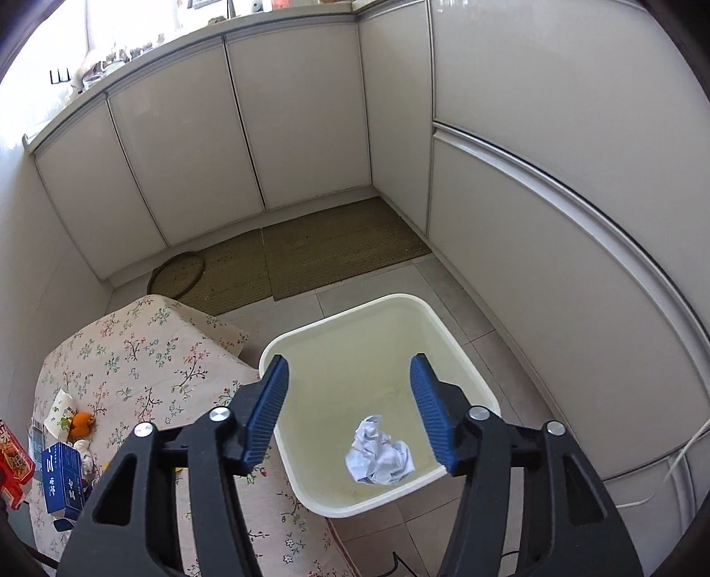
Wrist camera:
### Calculate the distance from the bin at column 461, row 355 to the surface at column 250, row 190. [centimetres] Number only.
83.4

### Calculate the distance from the surface at column 226, row 335 to the surface at column 167, row 304. [centimetres] Number only.
15.8

### Calculate the distance from the surface at column 525, row 151 to the surface at column 331, row 180. [centimetres] Number only.
72.1

### Calculate the distance from the surface at column 408, row 144 to the surface at column 457, row 167. [centimetres] Number only.
20.2

### I want to know how far the bin at column 461, row 355 is from the camera. [centimetres] Number only.
28.7

### From the camera, how far is the surface at column 408, row 144 in centimetres? Number only.
62.2

